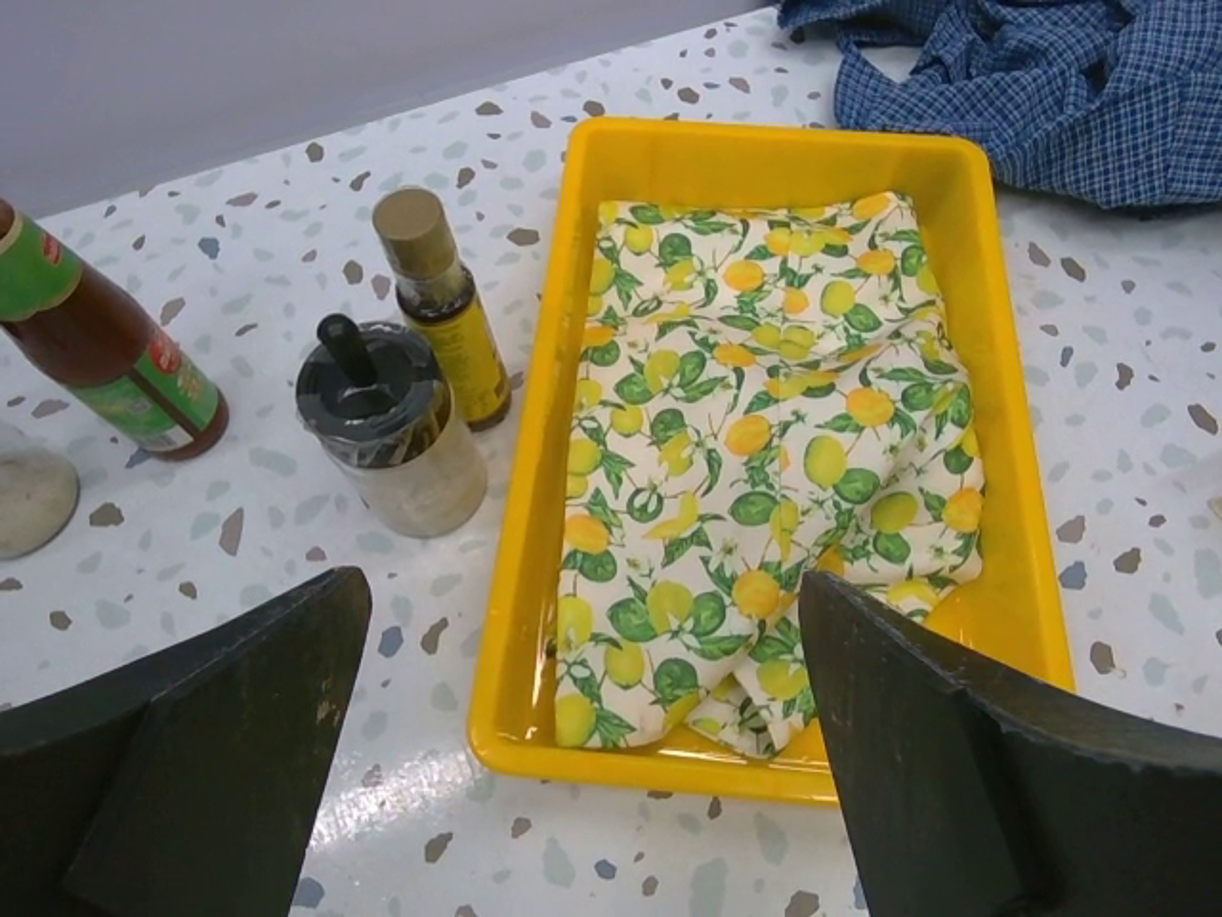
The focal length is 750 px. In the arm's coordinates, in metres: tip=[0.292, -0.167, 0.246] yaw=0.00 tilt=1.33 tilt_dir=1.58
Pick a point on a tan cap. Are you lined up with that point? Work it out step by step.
Tan cap: at (409, 218)
Spot straight below the gripper: (617, 732)
Gap right in the picture ~ -0.079 m
Gap up in the picture ~ 0.180 m
Picture right, in the arm's axes = (cos(yaw), sin(yaw)) = (cos(0.00), sin(0.00)) = (1.000, 0.000)
Picture up, in the arm's axes = (-sin(yaw), cos(yaw)) = (0.000, 1.000)
Move = gap right * picture right + gap up * picture up = -0.079 * (1.000, 0.000) + 0.180 * (0.000, 1.000) = (-0.079, 0.180) m
Goal = tip + move = (0.292, -0.167) + (-0.079, 0.180) = (0.213, 0.013) m
Distance to move = sqrt((-0.079)**2 + 0.180**2) = 0.197 m
Lined up (within 0.02 m)? 0.197 >= 0.02, so no
